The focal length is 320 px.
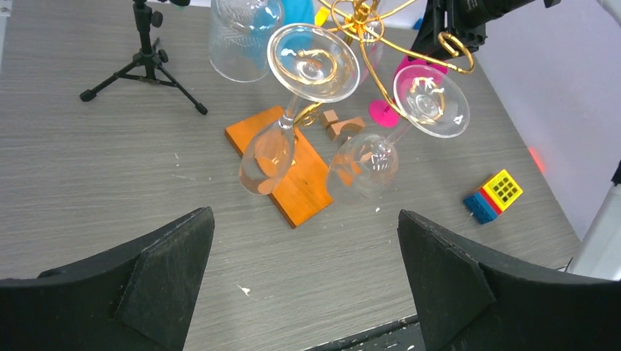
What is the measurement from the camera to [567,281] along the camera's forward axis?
0.063 metres

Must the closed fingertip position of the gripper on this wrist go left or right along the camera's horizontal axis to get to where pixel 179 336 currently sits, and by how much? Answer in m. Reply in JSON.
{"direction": "left", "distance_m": 0.044}

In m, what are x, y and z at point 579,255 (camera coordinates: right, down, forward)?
(0.394, 0.116, 0.457)

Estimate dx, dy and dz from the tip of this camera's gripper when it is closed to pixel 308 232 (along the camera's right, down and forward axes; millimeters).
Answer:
(0, 78, 385)

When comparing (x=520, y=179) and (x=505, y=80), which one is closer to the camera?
(x=520, y=179)

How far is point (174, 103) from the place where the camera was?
22.13 inches

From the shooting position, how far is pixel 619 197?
0.391 m

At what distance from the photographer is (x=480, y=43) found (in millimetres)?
478

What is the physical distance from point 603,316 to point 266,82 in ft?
2.135

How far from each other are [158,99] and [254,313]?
39.7cm

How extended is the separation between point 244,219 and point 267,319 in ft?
0.509

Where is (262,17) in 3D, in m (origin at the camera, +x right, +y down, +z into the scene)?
(-0.044, -0.145, 0.289)

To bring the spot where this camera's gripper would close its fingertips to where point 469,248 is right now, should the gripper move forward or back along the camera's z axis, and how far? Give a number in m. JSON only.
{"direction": "back", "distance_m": 0.054}

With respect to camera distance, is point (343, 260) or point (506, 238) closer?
point (343, 260)

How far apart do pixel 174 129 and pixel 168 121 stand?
0.063 ft

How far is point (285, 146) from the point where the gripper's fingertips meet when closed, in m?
0.174

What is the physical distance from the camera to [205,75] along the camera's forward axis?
0.609 metres

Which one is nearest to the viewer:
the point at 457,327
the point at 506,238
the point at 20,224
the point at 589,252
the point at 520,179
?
the point at 457,327

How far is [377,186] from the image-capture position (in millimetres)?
342

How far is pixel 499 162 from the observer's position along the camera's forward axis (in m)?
0.771

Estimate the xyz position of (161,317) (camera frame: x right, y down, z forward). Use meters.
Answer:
(-0.046, 0.044, 0.097)

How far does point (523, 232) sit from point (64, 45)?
97.6cm

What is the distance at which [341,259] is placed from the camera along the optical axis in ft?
1.742

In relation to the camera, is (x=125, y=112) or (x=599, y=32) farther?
(x=599, y=32)

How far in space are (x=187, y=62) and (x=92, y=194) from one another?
0.989ft

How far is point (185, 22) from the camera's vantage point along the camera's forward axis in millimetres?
652

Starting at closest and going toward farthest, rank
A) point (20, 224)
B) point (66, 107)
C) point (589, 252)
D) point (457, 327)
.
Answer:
1. point (457, 327)
2. point (20, 224)
3. point (589, 252)
4. point (66, 107)
